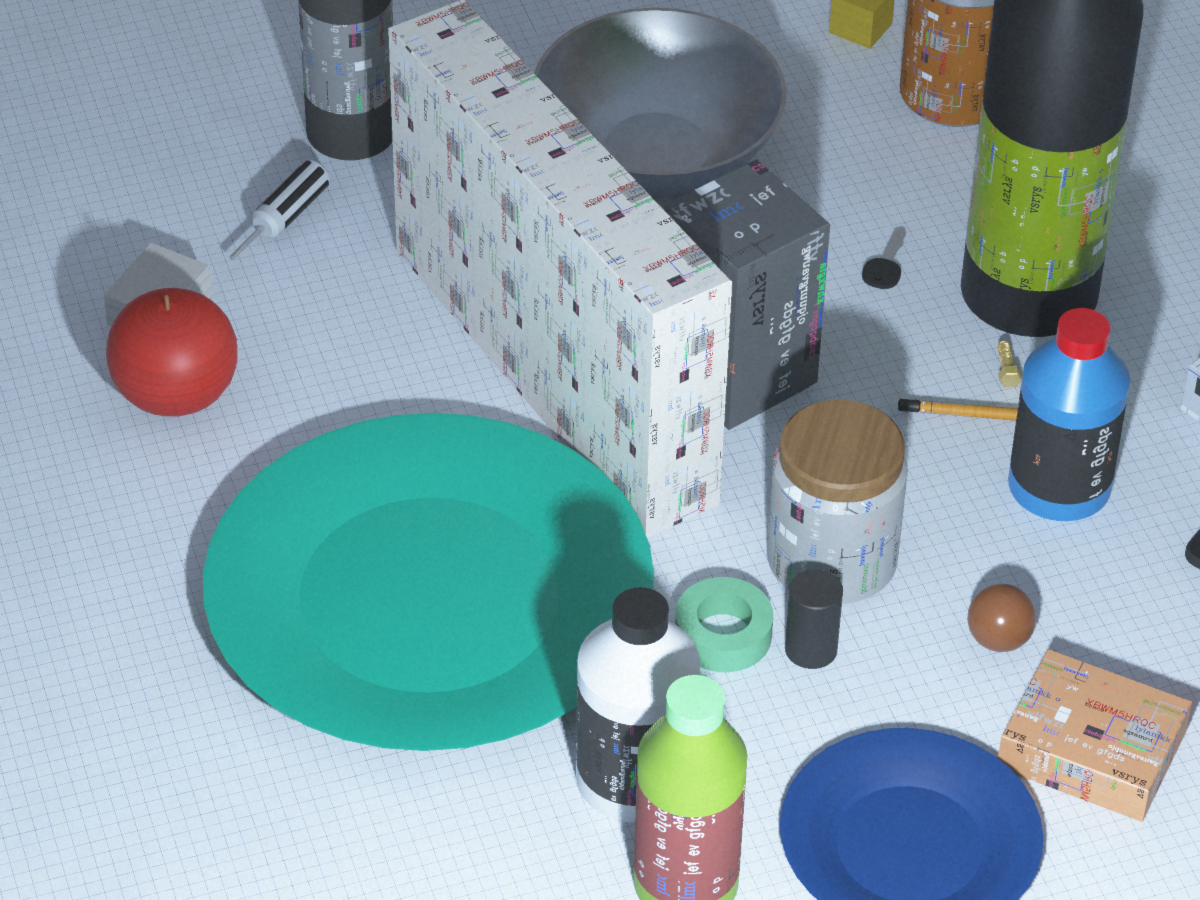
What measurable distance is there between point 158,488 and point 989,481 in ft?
1.644

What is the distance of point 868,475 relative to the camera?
2042 millimetres

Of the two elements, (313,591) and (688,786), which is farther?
(313,591)

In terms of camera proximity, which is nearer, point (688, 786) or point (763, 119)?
point (688, 786)

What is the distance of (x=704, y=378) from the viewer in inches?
81.64

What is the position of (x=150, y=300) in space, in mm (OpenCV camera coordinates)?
(-271, -90, 2176)

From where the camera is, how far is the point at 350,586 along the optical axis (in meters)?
2.110

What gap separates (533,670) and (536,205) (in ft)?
0.883

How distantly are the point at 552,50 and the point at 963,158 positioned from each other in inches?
11.04

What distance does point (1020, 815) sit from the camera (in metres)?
1.988

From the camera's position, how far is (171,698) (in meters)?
2.055

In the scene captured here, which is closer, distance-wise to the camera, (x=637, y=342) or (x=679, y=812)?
(x=679, y=812)

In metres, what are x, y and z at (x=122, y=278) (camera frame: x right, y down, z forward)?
(-0.298, -0.107, 2.254)

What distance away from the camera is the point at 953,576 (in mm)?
2127

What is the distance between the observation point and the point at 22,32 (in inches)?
96.76

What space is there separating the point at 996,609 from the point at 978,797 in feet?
0.388

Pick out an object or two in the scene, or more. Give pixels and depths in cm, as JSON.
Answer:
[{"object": "bottle", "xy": [690, 798], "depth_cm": 187.3}, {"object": "screwdriver", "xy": [287, 202], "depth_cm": 231.3}]

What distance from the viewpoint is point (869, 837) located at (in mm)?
1988
